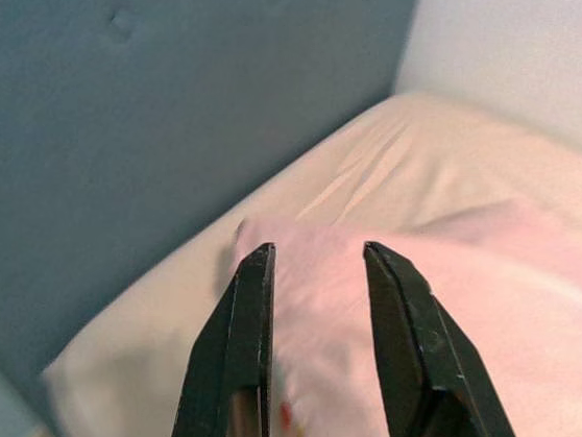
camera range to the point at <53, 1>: 31.3 cm
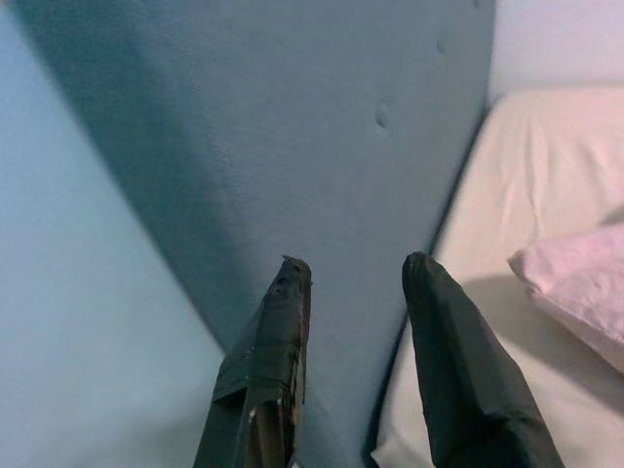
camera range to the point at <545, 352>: 42.6 cm
